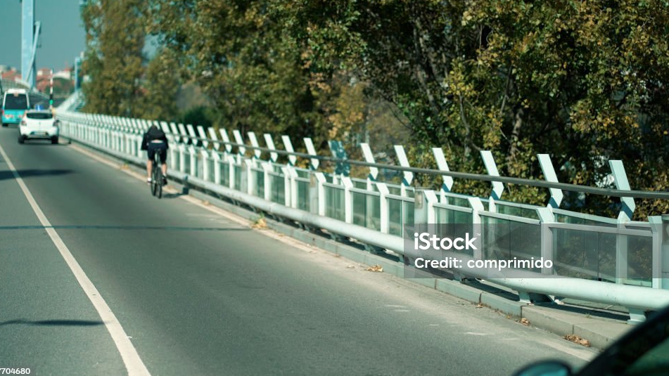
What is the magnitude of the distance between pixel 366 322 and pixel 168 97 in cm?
6085

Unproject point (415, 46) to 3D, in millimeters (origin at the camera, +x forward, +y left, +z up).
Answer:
(19535, -1622, 2849)

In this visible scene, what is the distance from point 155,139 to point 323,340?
51.7 feet

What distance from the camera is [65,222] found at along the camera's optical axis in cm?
1634

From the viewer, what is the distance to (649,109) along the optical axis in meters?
17.6

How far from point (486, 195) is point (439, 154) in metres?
6.90

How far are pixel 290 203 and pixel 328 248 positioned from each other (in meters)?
2.58

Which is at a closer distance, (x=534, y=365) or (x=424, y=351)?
(x=534, y=365)

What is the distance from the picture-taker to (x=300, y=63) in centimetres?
2858

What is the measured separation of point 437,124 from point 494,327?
12127 mm

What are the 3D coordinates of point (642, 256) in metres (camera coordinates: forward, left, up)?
(7.61, -2.40, -0.53)

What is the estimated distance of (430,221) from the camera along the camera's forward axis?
10.7m

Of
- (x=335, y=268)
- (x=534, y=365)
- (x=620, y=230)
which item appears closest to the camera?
(x=534, y=365)

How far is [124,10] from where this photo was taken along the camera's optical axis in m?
62.2

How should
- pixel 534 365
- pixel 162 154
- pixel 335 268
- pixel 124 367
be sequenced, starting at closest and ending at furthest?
pixel 534 365, pixel 124 367, pixel 335 268, pixel 162 154

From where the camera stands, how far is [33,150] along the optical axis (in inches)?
1674

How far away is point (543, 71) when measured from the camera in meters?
15.4

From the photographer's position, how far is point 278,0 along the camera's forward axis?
1931 centimetres

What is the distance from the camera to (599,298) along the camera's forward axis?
25.9ft

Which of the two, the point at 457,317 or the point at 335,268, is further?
the point at 335,268

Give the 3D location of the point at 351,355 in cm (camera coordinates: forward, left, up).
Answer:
(708, -12, -121)

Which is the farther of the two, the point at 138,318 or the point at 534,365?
the point at 138,318

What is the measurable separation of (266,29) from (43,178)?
25.3ft
